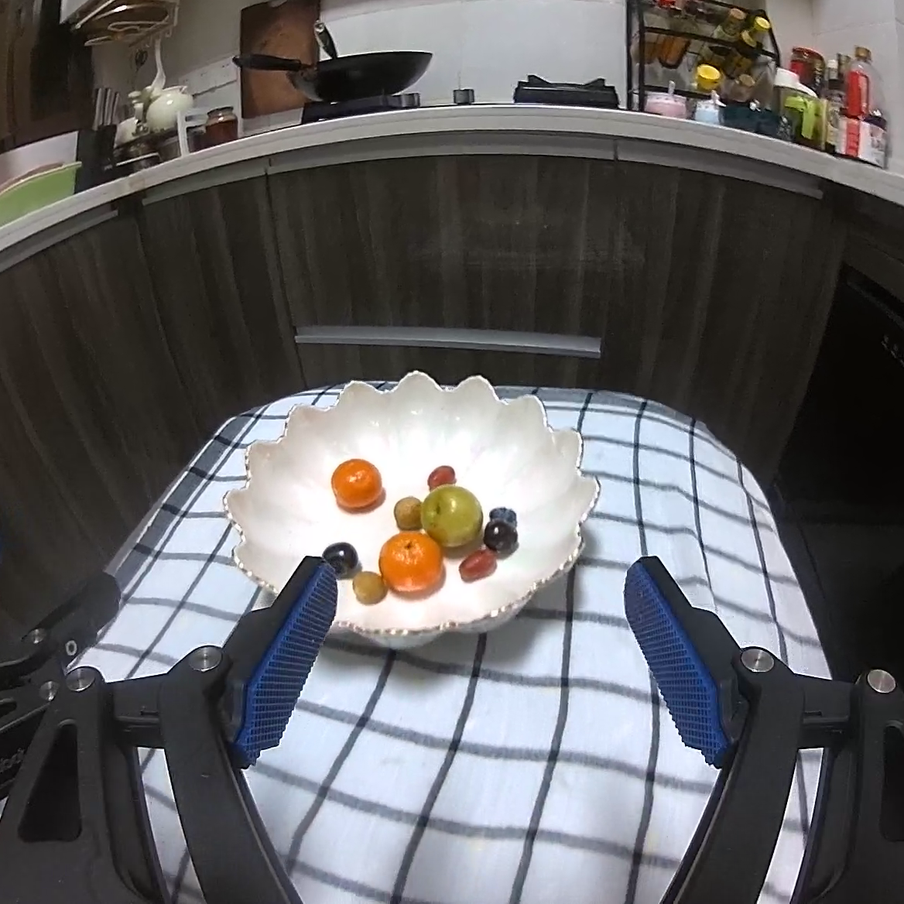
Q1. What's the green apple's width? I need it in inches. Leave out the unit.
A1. 1.9

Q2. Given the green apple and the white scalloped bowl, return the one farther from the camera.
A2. white scalloped bowl

